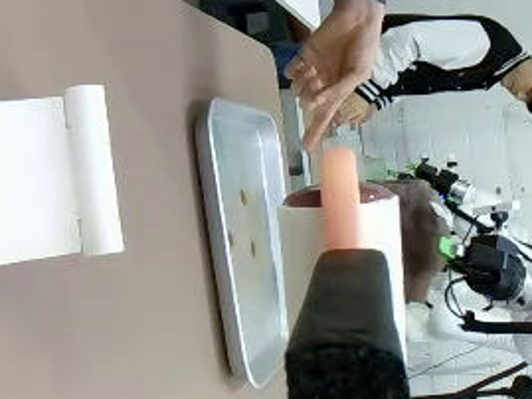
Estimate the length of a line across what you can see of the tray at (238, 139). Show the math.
Actual span ≈ 36.3 cm
Edge pixels: (234, 103), (265, 382)
Span in the image = sqrt((265 - 234)^2 + (382 - 103)^2) = 281 px
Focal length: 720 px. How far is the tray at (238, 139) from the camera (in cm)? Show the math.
Depth = focal length * actual span / span in the image = 720 * 36.3 / 281 = 93.0 cm
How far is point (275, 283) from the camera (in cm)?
107.6
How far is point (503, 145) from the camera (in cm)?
348.4
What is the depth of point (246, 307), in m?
0.931
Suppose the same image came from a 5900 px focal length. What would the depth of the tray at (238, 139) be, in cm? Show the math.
Depth = focal length * actual span / span in the image = 5900 * 36.3 / 281 = 762.2 cm
